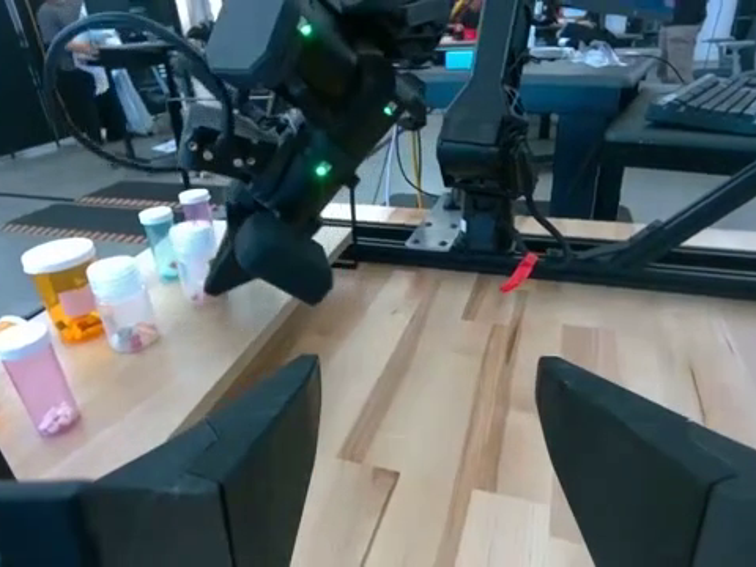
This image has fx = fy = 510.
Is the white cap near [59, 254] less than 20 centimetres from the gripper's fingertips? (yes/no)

No

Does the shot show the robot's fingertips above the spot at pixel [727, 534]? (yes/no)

Yes

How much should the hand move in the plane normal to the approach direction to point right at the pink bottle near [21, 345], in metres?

Left 0.20 metres, down 0.06 metres

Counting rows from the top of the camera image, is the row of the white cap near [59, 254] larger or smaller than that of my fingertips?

Smaller

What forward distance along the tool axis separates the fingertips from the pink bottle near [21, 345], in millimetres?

141 millimetres

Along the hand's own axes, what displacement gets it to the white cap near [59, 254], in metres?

Left 0.24 metres, down 0.04 metres, forward 0.24 metres

